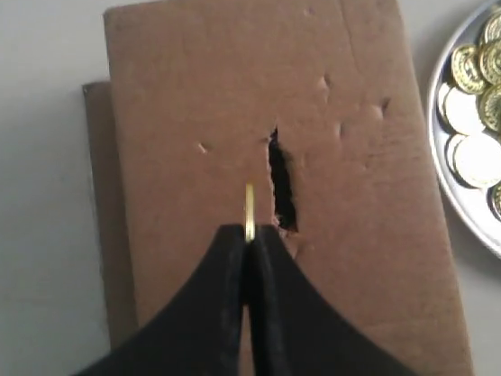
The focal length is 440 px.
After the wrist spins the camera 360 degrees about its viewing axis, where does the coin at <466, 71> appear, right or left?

right

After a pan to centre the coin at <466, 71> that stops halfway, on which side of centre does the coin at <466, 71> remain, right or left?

right

